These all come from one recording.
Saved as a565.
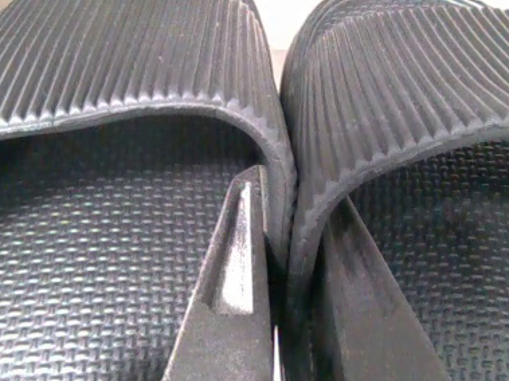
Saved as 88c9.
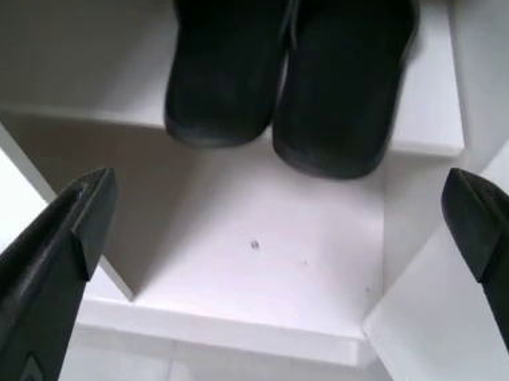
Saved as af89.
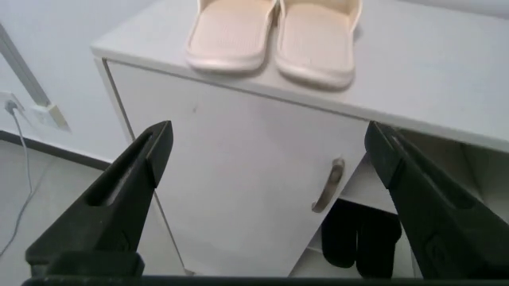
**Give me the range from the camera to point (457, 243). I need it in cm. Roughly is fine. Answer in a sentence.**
Looking through the camera, point (457, 243) is about 7 cm away.

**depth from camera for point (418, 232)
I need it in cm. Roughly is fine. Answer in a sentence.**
Relative to the camera, point (418, 232) sits at a depth of 9 cm.

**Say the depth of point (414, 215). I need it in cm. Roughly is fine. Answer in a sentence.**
Point (414, 215) is at a depth of 9 cm.

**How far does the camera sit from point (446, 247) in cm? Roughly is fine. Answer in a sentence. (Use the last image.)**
The z-distance from the camera to point (446, 247) is 7 cm.

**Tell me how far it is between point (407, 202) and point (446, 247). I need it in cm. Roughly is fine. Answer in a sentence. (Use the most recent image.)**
The vector from point (407, 202) to point (446, 247) has a length of 2 cm.

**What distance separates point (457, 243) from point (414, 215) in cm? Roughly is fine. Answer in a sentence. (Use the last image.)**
The distance separating point (457, 243) and point (414, 215) is roughly 2 cm.

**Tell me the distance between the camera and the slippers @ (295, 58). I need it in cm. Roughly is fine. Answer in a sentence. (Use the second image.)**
The distance from the camera to the slippers @ (295, 58) is 25 cm.

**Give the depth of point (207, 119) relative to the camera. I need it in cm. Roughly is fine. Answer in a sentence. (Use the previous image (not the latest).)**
The range from the camera to point (207, 119) is 25 cm.

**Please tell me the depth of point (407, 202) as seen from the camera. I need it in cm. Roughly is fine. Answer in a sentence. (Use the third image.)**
As far as I can tell, point (407, 202) is 9 cm from the camera.

